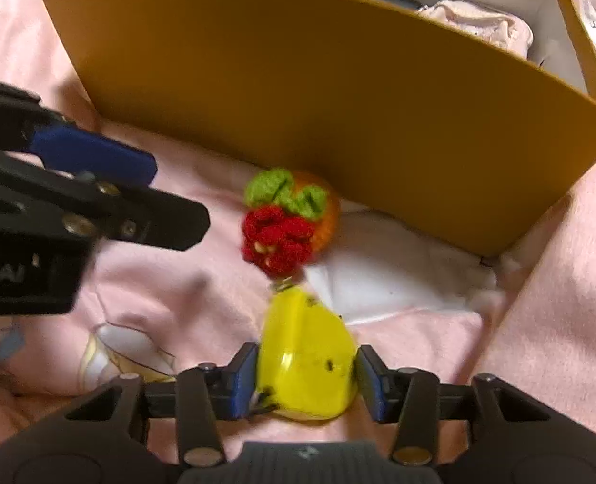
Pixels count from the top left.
Question: Find the depth of point (422, 99). Give it in millimeters.
Answer: About 127 millimeters.

Question: Is it the case that point (410, 16) is closer to the camera than point (336, 153)?
Answer: Yes.

Question: What's the camera depth reading for point (102, 196)? Give it in millimeters.
Answer: About 76 millimeters.

Question: Please tell me the depth of point (82, 140) as seen from the camera. Give it in millimeters.
Answer: About 119 millimeters.

Question: Going by depth from the camera, is point (291, 467) the nearer one relative to point (66, 66)?
Answer: Yes.

